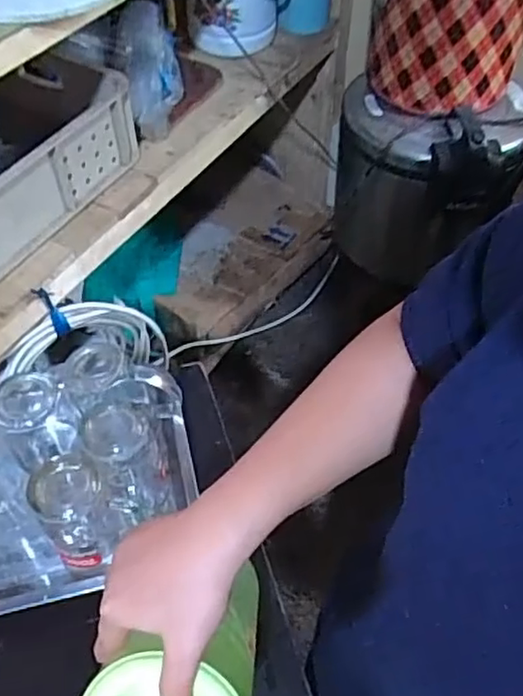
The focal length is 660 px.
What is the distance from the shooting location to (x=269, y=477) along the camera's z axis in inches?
16.43

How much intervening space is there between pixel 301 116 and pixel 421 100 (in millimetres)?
511

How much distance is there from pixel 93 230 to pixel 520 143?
2.487 feet

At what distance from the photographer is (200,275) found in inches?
63.31

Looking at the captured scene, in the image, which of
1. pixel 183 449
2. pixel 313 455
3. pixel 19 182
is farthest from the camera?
pixel 19 182

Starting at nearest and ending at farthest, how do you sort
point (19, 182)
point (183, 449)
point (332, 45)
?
point (183, 449)
point (19, 182)
point (332, 45)

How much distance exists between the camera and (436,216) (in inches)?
47.88

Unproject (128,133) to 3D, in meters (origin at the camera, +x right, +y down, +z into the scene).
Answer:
(-0.214, -0.345, 1.077)

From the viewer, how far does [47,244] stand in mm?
997

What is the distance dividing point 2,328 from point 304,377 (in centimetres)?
96.8

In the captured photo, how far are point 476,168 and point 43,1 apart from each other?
727 mm

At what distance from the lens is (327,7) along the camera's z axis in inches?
56.89

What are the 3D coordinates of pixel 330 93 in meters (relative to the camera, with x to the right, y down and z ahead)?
(0.174, -0.639, 1.676)

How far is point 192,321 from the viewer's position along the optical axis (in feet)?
4.947

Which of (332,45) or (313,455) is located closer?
(313,455)

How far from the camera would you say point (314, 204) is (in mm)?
1832

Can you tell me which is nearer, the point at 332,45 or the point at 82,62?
the point at 82,62

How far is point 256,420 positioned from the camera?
5.251 ft

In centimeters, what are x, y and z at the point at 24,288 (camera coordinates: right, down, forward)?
(-33.6, -8.4, 94.4)

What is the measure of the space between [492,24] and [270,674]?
1.035 meters

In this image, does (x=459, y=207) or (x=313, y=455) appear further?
(x=459, y=207)

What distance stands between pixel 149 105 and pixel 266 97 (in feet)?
0.887

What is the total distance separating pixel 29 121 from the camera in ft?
3.794
